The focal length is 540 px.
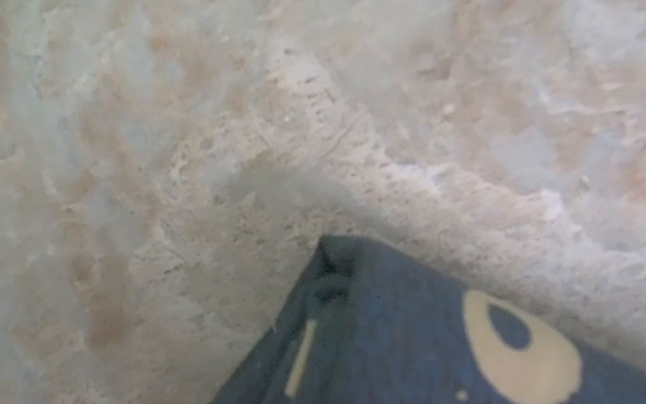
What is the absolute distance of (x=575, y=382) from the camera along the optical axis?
91mm

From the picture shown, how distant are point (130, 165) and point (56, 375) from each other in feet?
0.12

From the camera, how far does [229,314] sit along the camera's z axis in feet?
0.30

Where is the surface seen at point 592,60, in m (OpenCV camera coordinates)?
(0.043, -0.022, 0.096)

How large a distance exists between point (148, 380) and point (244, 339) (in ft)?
0.06

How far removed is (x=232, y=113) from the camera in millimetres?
88

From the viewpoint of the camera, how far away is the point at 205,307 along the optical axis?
3.54 inches

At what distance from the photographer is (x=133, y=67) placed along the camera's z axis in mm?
84

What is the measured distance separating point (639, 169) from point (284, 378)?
2.69 inches

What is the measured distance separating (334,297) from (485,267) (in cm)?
2.8

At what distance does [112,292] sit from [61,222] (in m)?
0.01

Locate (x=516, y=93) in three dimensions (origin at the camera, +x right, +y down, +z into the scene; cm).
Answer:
(3.1, -1.7, 9.5)

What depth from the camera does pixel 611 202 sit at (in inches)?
3.91

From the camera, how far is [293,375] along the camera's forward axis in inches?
3.31

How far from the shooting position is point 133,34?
84 millimetres

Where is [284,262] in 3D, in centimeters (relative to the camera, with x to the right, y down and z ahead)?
(-0.7, 1.0, 9.1)

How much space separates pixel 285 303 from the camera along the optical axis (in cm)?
9.2

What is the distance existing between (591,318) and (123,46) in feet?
0.30
